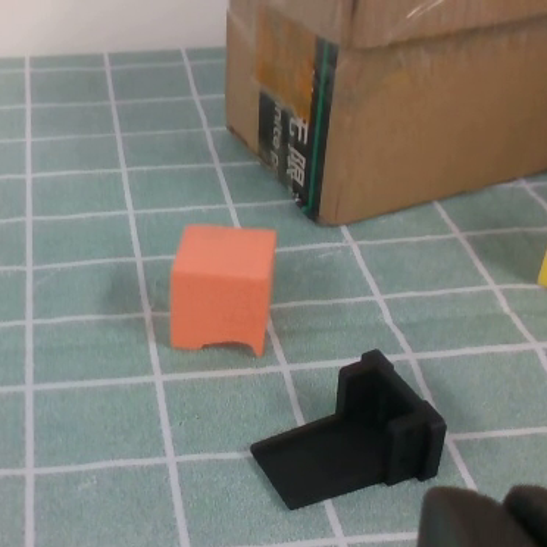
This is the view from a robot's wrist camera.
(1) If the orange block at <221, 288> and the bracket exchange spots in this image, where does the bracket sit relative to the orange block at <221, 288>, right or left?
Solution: Left.
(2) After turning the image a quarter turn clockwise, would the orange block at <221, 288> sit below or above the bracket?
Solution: Above.
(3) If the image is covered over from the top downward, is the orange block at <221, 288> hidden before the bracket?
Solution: Yes.
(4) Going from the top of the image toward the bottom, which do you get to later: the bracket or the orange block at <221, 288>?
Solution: The bracket.
